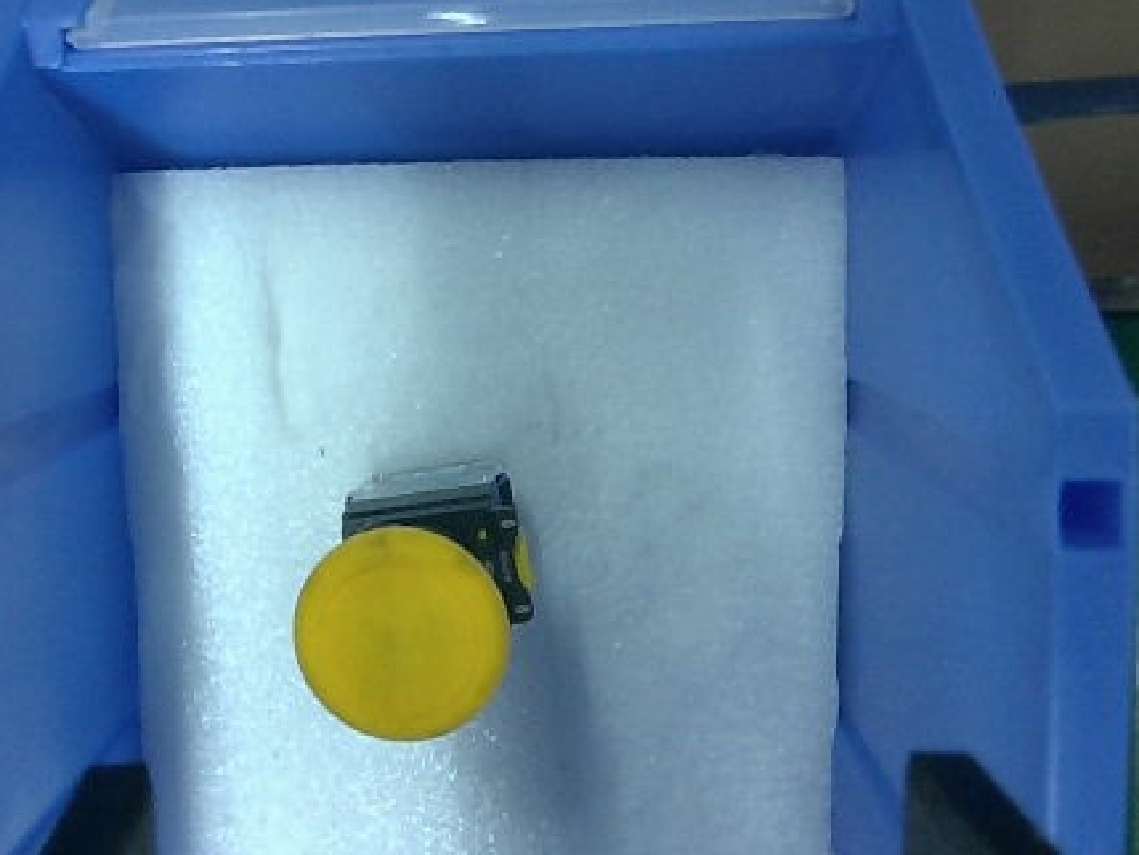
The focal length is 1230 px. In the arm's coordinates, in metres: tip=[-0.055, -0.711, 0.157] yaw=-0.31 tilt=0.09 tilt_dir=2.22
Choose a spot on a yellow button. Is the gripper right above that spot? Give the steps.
Yellow button: at (402, 630)
Going straight down, the gripper lands at: (521, 658)
Error right in the picture ≈ -0.021 m
Error up in the picture ≈ 0.006 m
Picture right, in the arm's axes = (cos(yaw), sin(yaw)) = (cos(-0.31), sin(-0.31)) = (0.952, -0.305)
Picture up, in the arm's axes = (-sin(yaw), cos(yaw)) = (0.305, 0.952)
Move = error right * picture right + error up * picture up = -0.021 * (0.952, -0.305) + 0.006 * (0.305, 0.952) = (-0.018, 0.012) m
Goal = tip + move = (-0.055, -0.711) + (-0.018, 0.012) = (-0.073, -0.699) m
Length of the move = sqrt((-0.018)^2 + 0.012^2) = 0.022 m
Lined up (within 0.02 m)? 0.022 >= 0.02, so no
